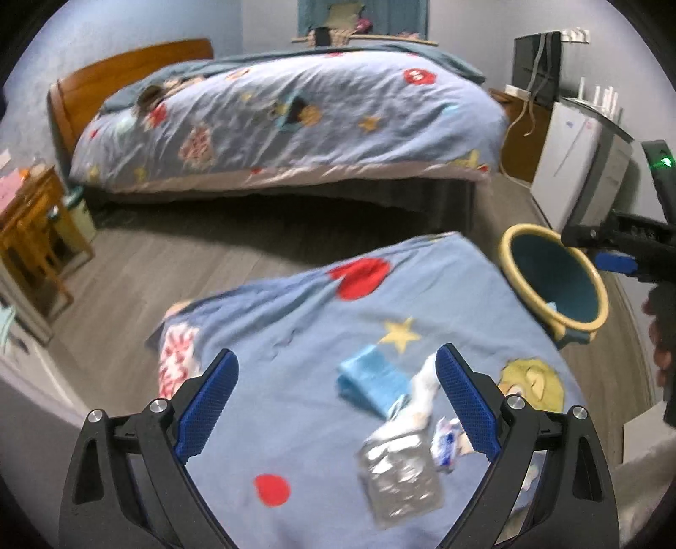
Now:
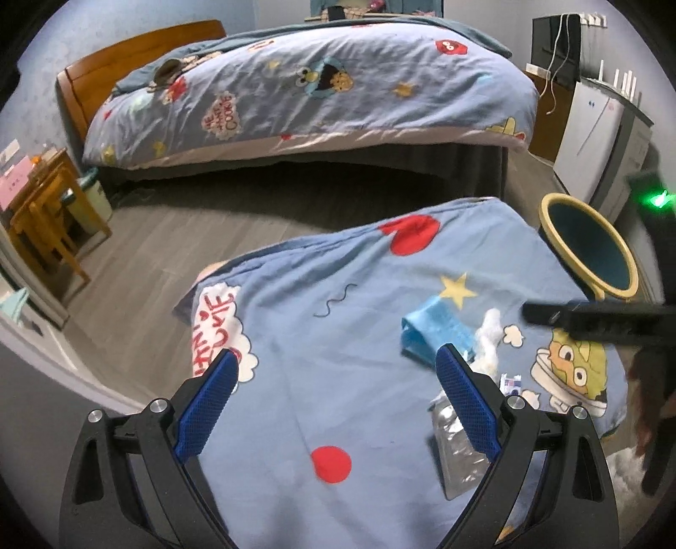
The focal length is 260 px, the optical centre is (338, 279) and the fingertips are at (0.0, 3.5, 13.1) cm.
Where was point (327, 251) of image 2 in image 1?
[277, 297]
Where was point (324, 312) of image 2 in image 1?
[271, 354]
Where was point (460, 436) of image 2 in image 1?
[385, 475]
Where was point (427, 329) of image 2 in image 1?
[359, 377]
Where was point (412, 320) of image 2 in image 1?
[346, 368]
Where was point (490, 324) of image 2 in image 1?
[429, 369]
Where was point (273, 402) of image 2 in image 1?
[225, 432]
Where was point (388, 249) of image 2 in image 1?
[335, 294]
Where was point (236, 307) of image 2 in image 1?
[195, 347]
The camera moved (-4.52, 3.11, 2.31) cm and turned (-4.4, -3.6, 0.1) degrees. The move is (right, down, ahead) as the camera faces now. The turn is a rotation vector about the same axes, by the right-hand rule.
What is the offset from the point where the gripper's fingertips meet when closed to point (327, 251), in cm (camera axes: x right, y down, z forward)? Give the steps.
Match in image 1: (277, 297)
Lens distortion: small
Corrected for the turn = (277, 297) rotated by (4.4, 3.6, -0.1) degrees = (294, 277)
Shift in x = 294 - 327 = -33 px
Pixels from centre = 294 - 338 = -44 px
Depth = (focal length * move right - pixels from centre * move ahead) / shift = (260 * (-4.52) - (-44) * 2.31) / (-33) = (-1175.2 - (-101.64)) / (-33) = -1073.56 / (-33) = 32.5 cm
Right of the camera = (x - centre x) * depth / focal length = (327 - 338) * 32.5 / 260 = -1.4 cm
Down from the camera = (y - centre y) * depth / focal length = (251 - 279) * 32.5 / 260 = -3.5 cm
Offset = (right, down, depth) - fingertips = (-1.4, -3.5, 32.5) - (0.0, 3.5, 13.1) = (-1.4, -7.0, 19.4) cm
Would the fingertips close on that exact spot? no
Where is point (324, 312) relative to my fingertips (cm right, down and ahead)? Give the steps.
Match in image 1: (271, 354)
Lens distortion: too large to triangulate
Estimated depth ≈ 28.2 cm
Right of the camera = (x - centre x) * depth / focal length = (324 - 338) * 28.2 / 260 = -1.5 cm
Down from the camera = (y - centre y) * depth / focal length = (312 - 279) * 28.2 / 260 = 3.6 cm
Offset = (right, down, depth) - fingertips = (-1.5, 3.6, 28.2) - (0.0, 3.5, 13.1) = (-1.5, 0.1, 15.1) cm
Would the fingertips close on that exact spot? no
